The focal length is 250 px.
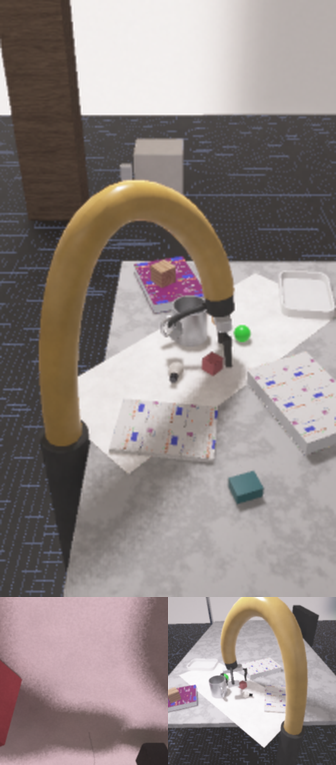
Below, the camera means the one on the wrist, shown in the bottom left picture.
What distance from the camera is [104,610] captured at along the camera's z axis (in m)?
0.080

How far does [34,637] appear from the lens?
86 mm

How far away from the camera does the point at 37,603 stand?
0.256 ft

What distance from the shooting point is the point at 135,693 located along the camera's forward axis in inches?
4.11

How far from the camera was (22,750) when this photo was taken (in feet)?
0.448

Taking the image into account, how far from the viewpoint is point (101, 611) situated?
80 mm
